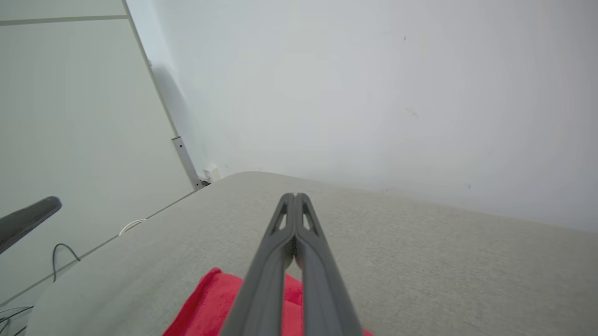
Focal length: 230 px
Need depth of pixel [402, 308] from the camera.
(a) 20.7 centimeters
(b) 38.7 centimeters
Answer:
(a)
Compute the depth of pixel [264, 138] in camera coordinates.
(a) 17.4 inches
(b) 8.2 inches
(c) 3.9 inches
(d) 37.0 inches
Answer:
(d)
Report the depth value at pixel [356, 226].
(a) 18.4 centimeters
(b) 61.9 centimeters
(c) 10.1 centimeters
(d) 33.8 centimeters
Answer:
(d)
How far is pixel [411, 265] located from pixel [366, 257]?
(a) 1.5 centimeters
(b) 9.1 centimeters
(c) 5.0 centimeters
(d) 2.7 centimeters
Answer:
(c)
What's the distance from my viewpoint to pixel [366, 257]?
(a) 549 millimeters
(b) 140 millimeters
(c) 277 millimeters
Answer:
(c)
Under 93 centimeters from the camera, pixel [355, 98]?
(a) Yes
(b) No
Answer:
(a)
